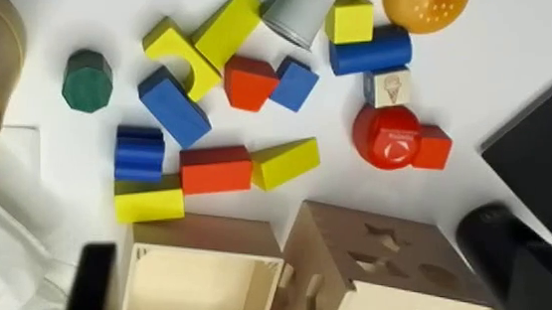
> Is the point at x=178, y=13 in front of the point at x=248, y=205, as seen from the camera? Return a boolean.
True
> what depth is the point at x=365, y=7 at
Report lengths in inches.
23.9 in
> What depth does the camera see the point at x=60, y=177 at in inches?
25.1 in
